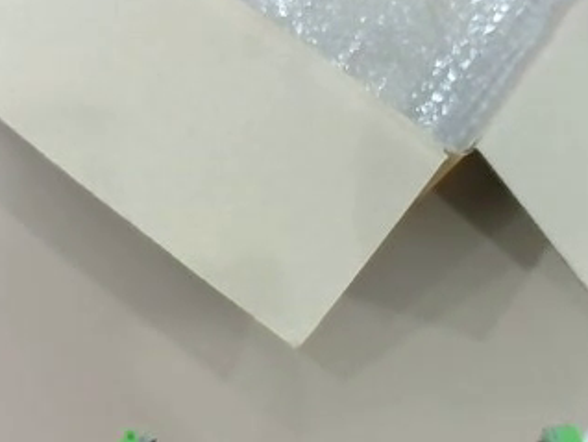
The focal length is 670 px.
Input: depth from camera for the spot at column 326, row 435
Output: That's 0.381 m.
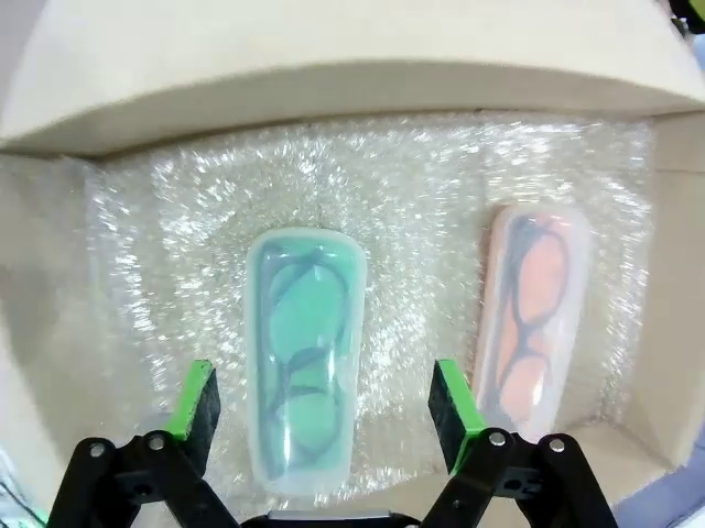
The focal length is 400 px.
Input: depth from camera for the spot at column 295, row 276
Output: That's 0.197 m.
